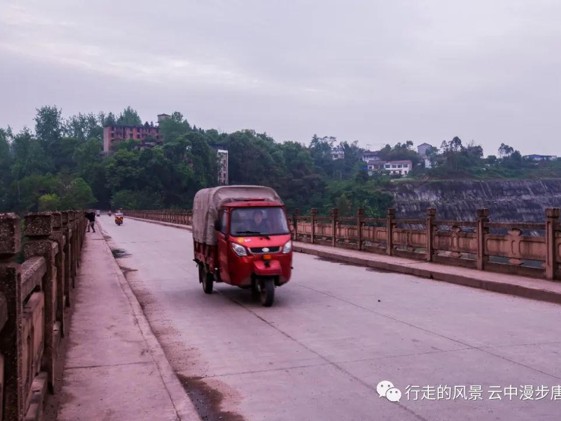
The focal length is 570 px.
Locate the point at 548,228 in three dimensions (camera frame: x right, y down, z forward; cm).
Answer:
(587, 40, 1249)

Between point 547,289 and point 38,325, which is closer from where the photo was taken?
point 38,325

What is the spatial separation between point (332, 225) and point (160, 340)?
17.6 metres

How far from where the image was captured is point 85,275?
15.8 metres

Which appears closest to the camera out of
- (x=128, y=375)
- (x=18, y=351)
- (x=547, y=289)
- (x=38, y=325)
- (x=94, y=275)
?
(x=18, y=351)

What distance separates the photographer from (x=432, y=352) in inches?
284

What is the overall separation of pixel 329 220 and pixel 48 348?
2304 centimetres

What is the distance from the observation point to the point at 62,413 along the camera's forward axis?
530 cm

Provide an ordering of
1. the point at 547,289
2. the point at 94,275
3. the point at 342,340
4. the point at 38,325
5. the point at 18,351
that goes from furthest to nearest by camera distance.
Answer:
the point at 94,275 > the point at 547,289 > the point at 342,340 > the point at 38,325 > the point at 18,351

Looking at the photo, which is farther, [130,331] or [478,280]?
[478,280]

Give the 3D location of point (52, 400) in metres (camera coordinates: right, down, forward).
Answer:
(-2.22, 1.85, 5.61)

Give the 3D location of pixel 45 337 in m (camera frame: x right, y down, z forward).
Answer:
(-2.25, 1.21, 5.53)

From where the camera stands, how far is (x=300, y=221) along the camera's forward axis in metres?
30.3

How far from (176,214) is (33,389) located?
61.1 m

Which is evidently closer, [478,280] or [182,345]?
[182,345]

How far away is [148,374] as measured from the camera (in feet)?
21.4

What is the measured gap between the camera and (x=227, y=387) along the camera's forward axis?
6.11 m

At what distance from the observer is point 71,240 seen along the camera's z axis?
12.0m

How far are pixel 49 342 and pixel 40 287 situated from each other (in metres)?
0.54

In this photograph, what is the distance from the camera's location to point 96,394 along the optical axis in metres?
5.86

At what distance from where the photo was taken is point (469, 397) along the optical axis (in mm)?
5530

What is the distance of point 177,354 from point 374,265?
11.4 m

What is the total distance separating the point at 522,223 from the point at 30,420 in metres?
12.2
